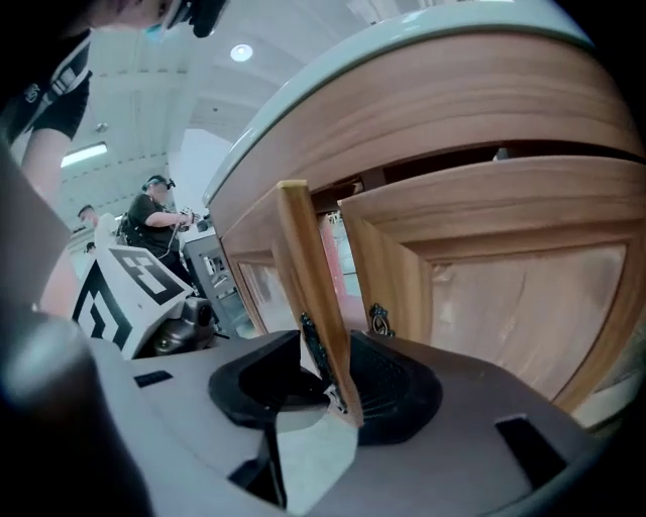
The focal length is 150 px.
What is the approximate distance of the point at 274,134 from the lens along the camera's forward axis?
10.1 centimetres

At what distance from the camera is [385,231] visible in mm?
85

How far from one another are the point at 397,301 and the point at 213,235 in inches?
38.08

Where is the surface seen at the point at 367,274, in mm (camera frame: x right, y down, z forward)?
(31, 12, 102)

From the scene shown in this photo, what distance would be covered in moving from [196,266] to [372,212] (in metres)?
0.95

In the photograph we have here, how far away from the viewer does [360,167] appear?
79 millimetres

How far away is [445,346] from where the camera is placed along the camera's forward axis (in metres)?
0.09

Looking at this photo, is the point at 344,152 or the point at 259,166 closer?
the point at 344,152

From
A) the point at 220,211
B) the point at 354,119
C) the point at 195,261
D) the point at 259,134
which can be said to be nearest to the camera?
the point at 354,119

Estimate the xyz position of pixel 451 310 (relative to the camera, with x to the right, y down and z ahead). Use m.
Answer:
(0.083, 0.035, 0.077)

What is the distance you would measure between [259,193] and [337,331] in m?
0.14

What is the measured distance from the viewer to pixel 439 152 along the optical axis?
0.05m

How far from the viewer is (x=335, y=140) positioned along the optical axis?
79mm

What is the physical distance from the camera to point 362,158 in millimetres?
76

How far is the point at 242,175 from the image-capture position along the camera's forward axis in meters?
0.14

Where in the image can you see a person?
(155, 218)

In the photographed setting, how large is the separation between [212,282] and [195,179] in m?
2.97

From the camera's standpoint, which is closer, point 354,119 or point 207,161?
point 354,119
